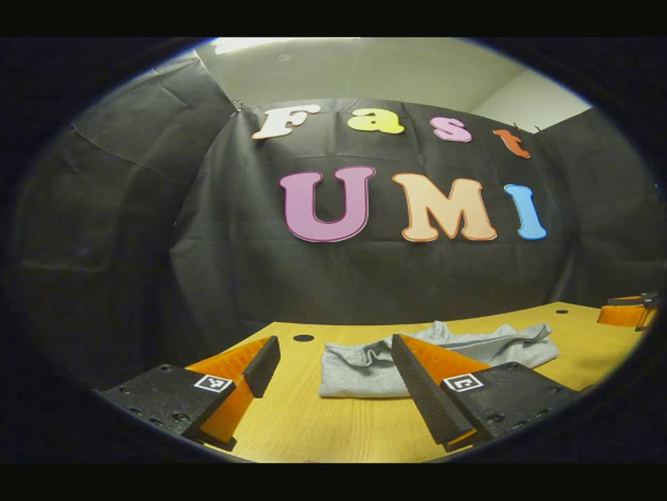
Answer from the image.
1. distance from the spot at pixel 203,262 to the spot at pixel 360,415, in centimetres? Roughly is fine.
70 cm.
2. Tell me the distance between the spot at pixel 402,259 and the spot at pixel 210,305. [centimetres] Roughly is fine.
66 cm.
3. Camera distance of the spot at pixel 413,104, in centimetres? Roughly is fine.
73 cm.
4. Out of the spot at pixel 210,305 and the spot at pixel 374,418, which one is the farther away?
The spot at pixel 210,305.
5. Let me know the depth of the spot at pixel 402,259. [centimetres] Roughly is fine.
66 cm.
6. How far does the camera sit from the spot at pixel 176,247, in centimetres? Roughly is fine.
67 cm.
